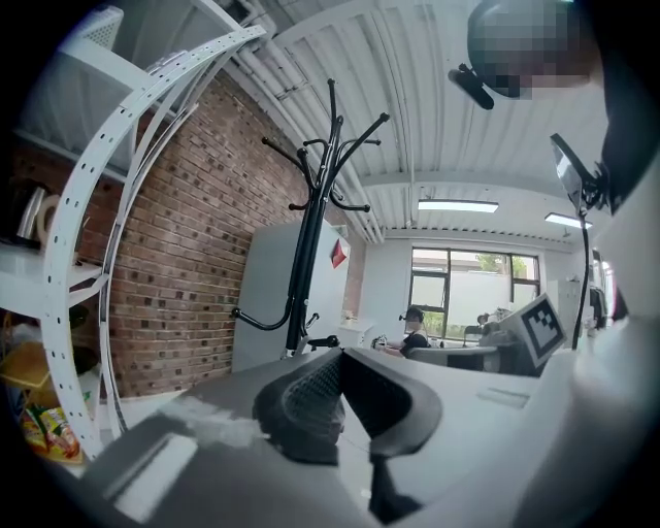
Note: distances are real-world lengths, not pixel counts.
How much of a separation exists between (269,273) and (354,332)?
132.6 centimetres

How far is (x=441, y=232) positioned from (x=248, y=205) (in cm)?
376.5

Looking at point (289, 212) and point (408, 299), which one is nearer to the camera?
point (289, 212)

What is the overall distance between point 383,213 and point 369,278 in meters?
1.543

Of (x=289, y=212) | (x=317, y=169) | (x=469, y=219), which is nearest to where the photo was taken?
(x=289, y=212)

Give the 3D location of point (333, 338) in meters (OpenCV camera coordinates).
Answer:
(0.001, 0.110, 0.225)

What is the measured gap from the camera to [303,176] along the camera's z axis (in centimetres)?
156.8

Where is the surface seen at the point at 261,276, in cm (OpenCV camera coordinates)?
(-43.2, 5.8, 88.5)

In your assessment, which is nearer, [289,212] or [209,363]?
[209,363]

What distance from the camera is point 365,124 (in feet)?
4.300

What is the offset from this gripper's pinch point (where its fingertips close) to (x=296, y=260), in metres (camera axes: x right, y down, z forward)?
(-0.089, -0.069, 0.230)

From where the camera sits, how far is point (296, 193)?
4.884 feet

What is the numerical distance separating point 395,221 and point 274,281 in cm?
318.2

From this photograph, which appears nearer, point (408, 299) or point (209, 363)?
point (209, 363)

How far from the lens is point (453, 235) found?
297.1 centimetres

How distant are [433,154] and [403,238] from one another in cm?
225.5

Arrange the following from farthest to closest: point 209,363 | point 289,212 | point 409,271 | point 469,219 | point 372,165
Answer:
1. point 409,271
2. point 469,219
3. point 372,165
4. point 289,212
5. point 209,363

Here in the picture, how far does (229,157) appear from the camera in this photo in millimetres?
822

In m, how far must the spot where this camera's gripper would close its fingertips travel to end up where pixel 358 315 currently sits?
3.707

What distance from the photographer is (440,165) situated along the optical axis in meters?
1.566

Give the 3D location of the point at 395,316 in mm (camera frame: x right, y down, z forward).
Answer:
(1411, 1107, 3295)

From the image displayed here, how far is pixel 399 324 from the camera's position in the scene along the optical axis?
3218 millimetres

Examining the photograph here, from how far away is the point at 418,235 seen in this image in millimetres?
3329

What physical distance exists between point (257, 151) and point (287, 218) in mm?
642

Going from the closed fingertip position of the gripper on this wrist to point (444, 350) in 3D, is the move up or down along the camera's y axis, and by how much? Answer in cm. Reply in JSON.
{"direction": "down", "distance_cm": 4.2}

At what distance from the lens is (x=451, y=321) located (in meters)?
2.919

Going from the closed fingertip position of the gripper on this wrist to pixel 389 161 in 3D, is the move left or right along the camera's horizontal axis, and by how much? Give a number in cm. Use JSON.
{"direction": "right", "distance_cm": 73.7}
